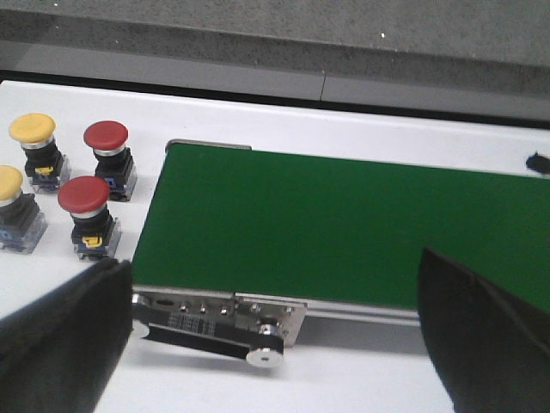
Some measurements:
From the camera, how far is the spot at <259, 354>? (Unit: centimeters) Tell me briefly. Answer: Approximately 29.6 cm.
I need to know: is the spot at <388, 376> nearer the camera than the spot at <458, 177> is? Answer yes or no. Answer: Yes.
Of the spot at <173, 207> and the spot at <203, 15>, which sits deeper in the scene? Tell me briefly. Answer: The spot at <203, 15> is further away.
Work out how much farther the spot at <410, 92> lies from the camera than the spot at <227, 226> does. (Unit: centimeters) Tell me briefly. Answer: Roughly 21.8 cm farther from the camera.
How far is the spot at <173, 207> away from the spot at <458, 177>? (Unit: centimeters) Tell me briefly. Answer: Roughly 26.1 cm.
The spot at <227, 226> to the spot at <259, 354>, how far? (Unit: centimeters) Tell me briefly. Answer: The distance is about 9.7 cm.
